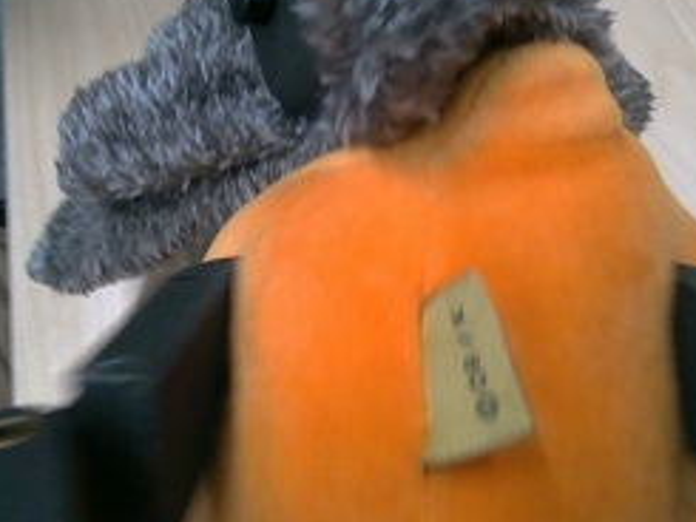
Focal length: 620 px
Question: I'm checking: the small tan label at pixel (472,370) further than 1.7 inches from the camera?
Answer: yes

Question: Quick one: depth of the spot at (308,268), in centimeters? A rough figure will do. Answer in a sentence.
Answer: The depth of the spot at (308,268) is 8 centimeters.

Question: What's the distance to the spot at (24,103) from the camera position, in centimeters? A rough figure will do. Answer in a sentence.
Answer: Along the camera's viewing axis, the spot at (24,103) is 24 centimeters out.

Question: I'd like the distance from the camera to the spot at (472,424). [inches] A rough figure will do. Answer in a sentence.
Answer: From the viewpoint of this photo, the spot at (472,424) is 3 inches away.

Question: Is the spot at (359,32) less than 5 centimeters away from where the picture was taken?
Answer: no

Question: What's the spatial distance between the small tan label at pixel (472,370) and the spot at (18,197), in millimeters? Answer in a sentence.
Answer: The small tan label at pixel (472,370) and the spot at (18,197) are 204 millimeters apart.

